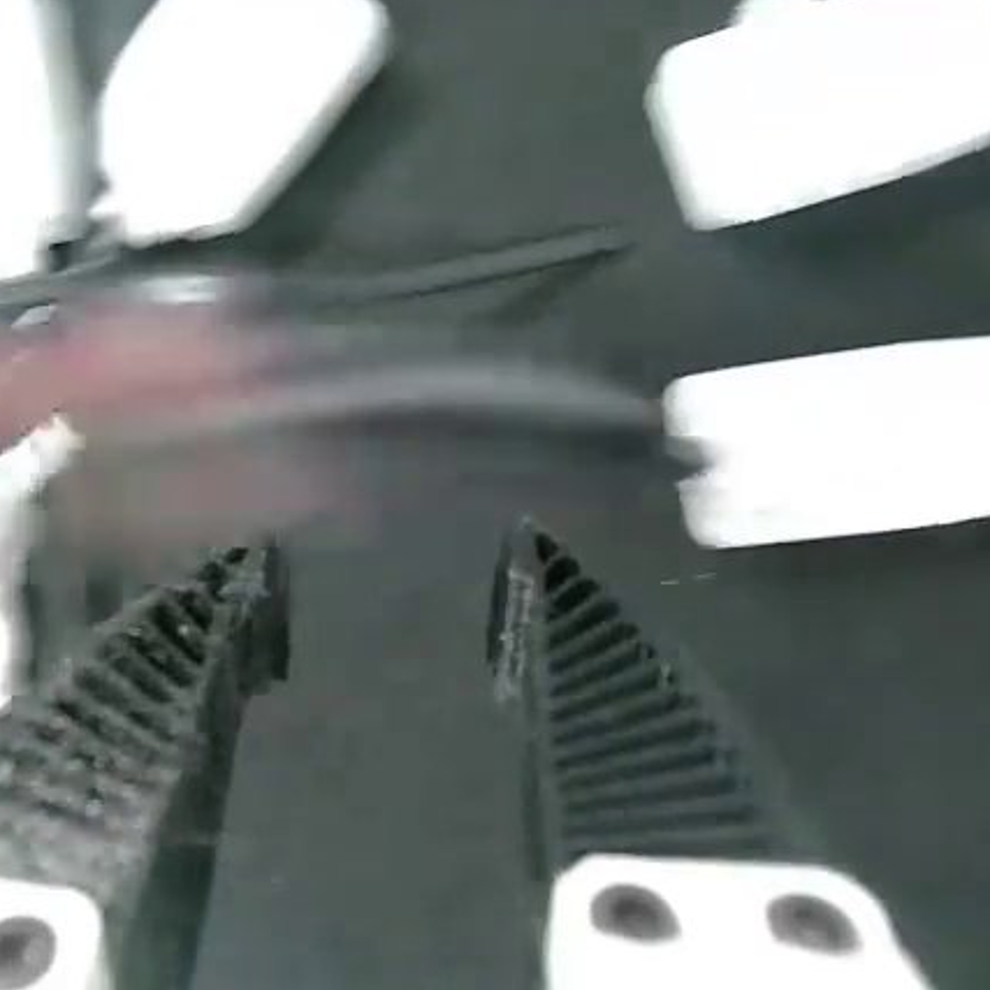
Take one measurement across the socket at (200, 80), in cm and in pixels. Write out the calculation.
Physical size: about 3.7 cm
Opposite edges: (136, 31), (306, 163)
Size in the image = sqrt((306 - 136)^2 + (163 - 31)^2) = 215 px
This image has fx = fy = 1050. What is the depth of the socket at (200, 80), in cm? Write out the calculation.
Depth = focal length * physical size / size in the image = 1050 * 3.7 / 215 = 18.1 cm
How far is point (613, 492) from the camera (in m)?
0.189
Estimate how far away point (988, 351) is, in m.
0.166
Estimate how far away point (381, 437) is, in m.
0.195
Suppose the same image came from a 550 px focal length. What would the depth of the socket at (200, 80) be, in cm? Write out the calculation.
Depth = focal length * physical size / size in the image = 550 * 3.7 / 215 = 9.5 cm
